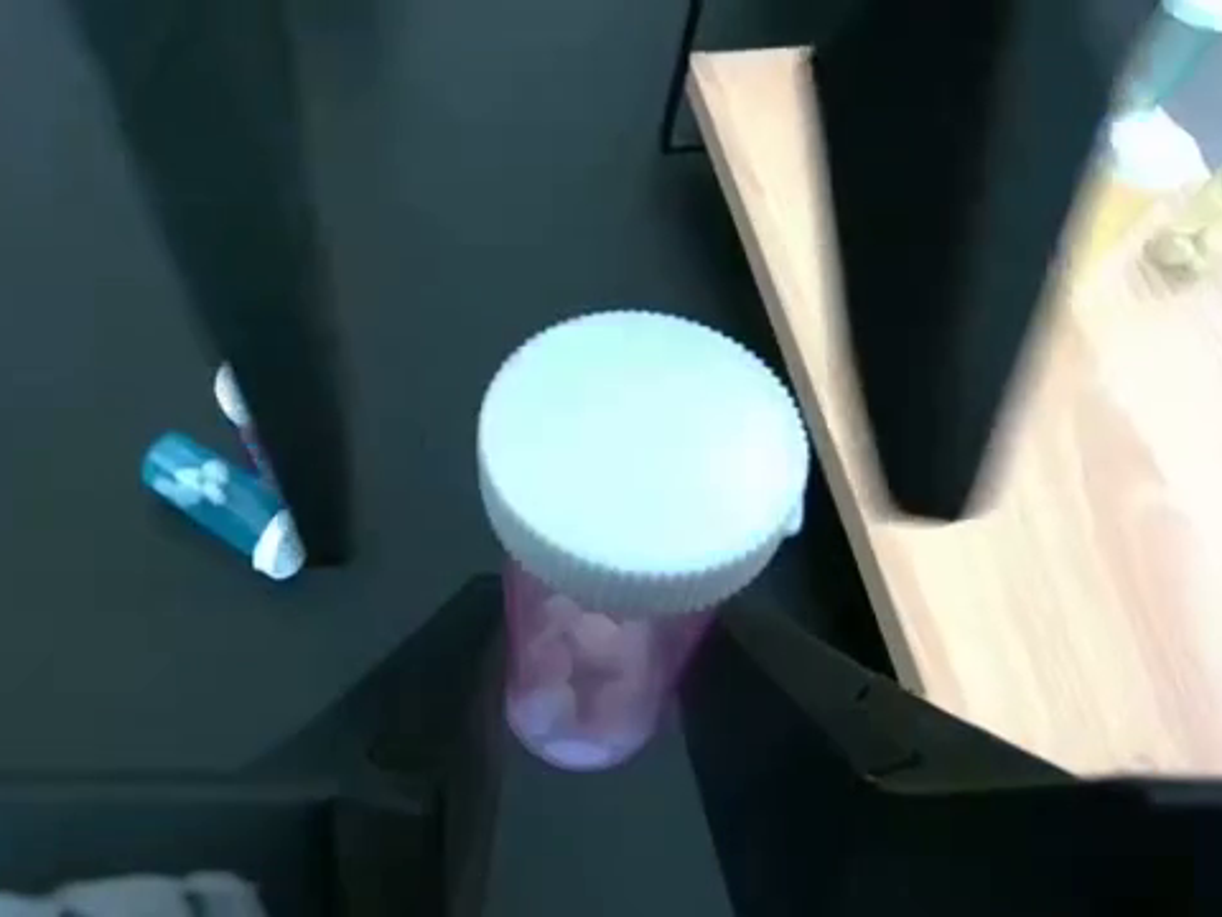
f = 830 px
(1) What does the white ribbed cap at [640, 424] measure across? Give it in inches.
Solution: Approx. 1.0 inches.
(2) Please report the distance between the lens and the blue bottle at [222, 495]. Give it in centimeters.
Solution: Approx. 27.6 centimeters.
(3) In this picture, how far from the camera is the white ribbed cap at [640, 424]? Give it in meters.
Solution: Approx. 0.067 meters.
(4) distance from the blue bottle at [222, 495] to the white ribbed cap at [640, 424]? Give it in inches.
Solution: Approx. 9.2 inches.
